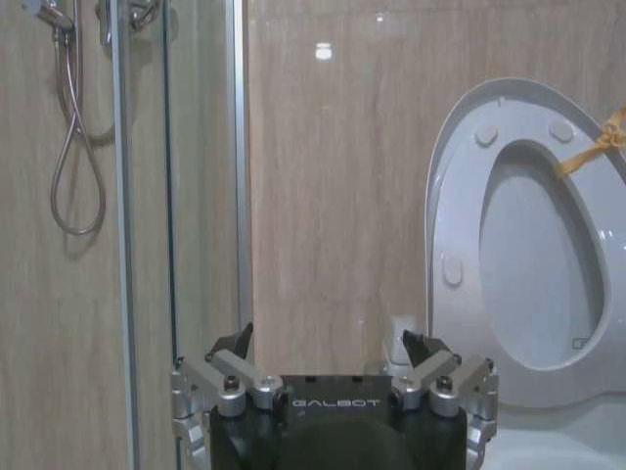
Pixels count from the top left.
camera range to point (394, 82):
85 cm.
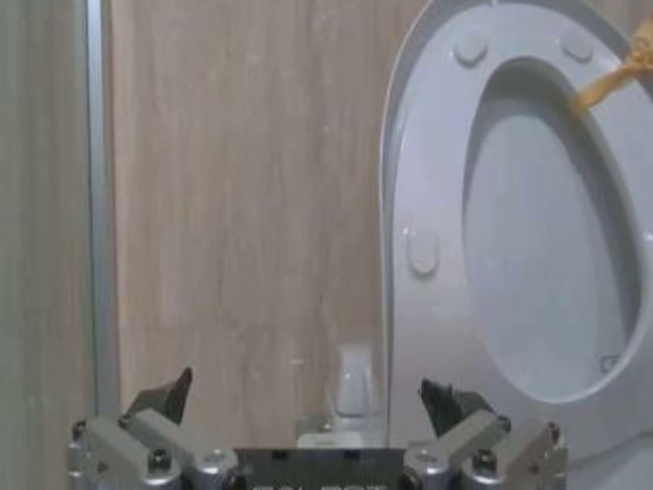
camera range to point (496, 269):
61 cm.
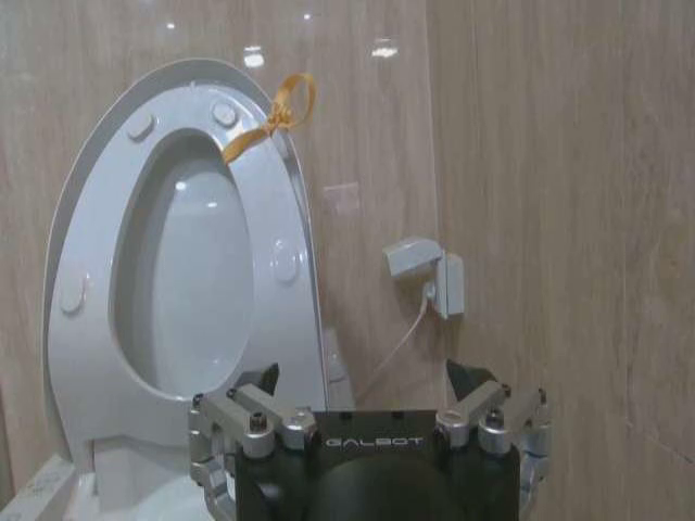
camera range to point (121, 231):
50 cm.
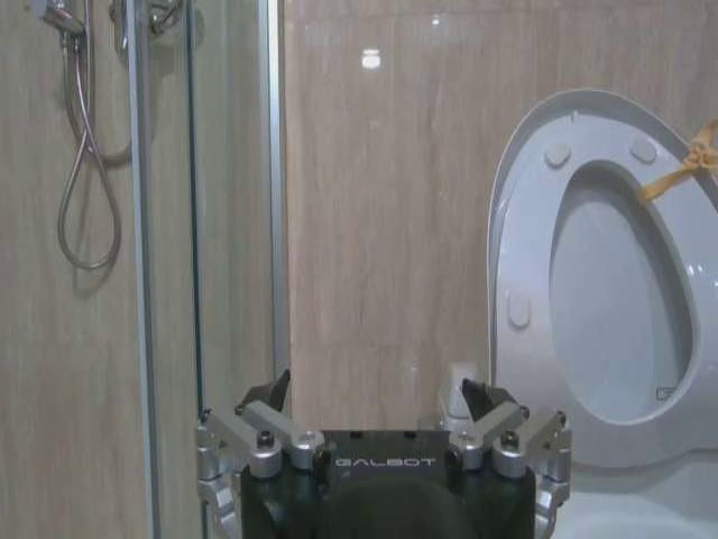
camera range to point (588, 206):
60 cm.
